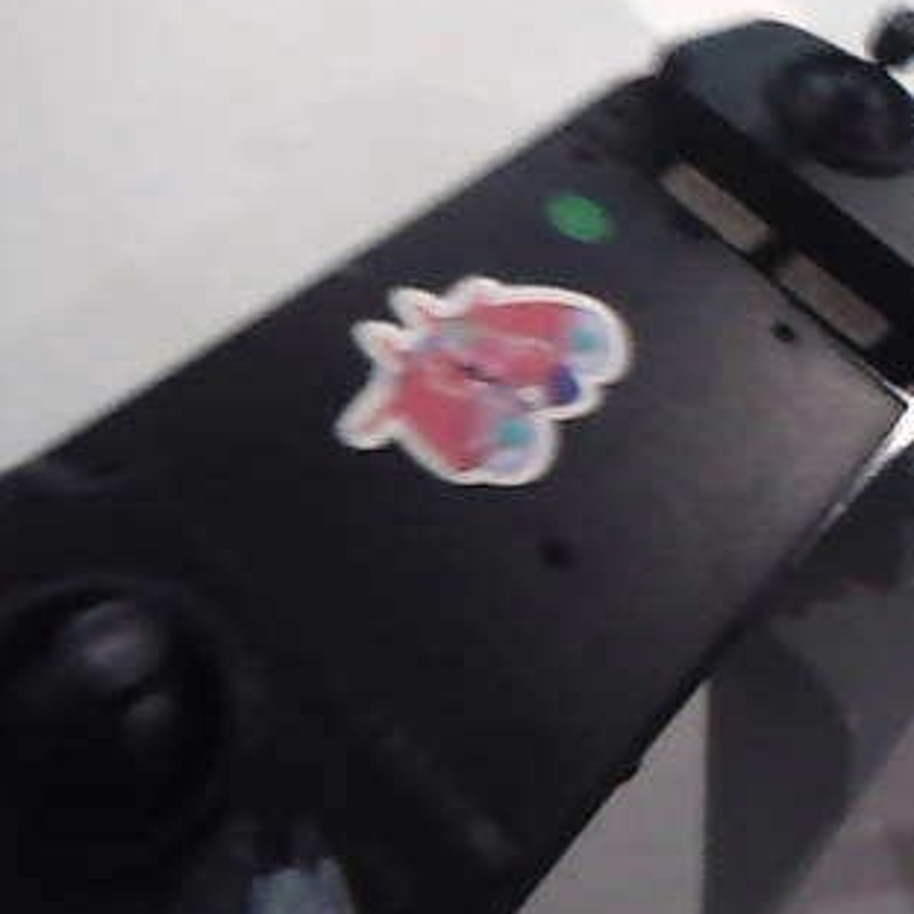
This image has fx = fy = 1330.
In the real world, how wide is the reddish sticker at pixel (486, 377)? I need it in m.
0.037
What depth does the camera see the reddish sticker at pixel (486, 377) at? I need it in m.
0.201
